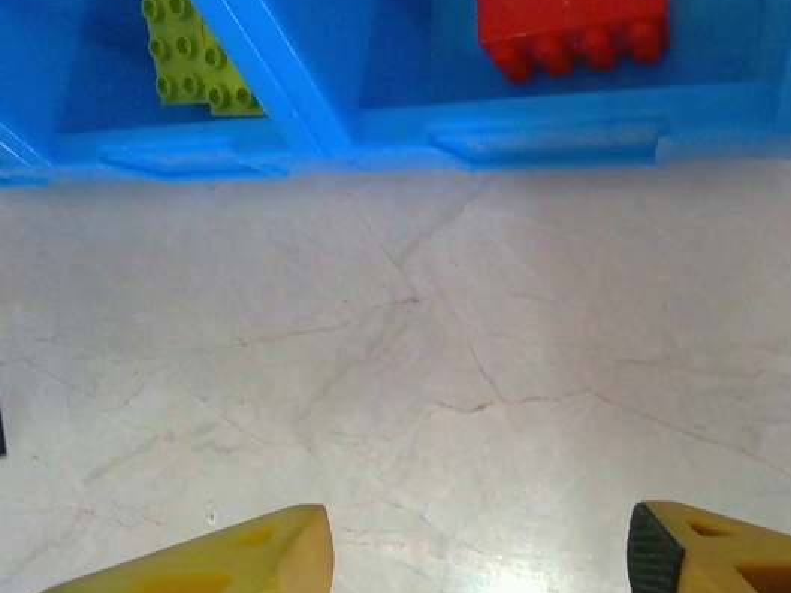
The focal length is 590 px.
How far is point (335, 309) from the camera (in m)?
0.269
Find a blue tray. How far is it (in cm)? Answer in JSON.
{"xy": [364, 61], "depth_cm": 19.5}
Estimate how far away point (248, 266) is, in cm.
28.7
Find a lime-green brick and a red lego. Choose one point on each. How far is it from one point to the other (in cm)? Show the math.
Lime-green brick: pixel (198, 72), depth ≈ 25.9 cm
Red lego: pixel (553, 9), depth ≈ 19.5 cm
Offset across the image ≈ 14.9 cm
Depth offset = 25.9 - 19.5 = 6.4 cm
Straight-line distance = sqrt(offset across the image^2 + depth offset^2) = sqrt(14.9^2 + 6.4^2) = 16.2 cm
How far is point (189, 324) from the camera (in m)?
0.301
